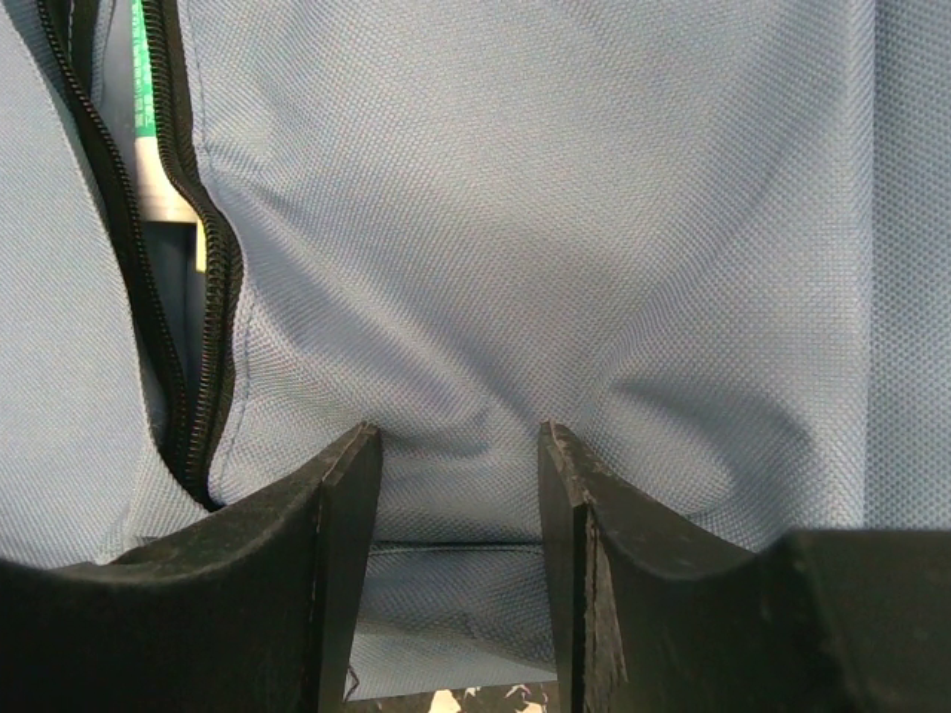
What is the lateral distance, with direction, from the gripper tips to the zipper track @ <101, 152>?
A. left by 9.1 cm
B. right by 9.1 cm
Answer: A
Estimate how far from the lens the zipper track @ <101, 152> is.
A. 10.0 cm
B. 16.3 cm
Answer: B
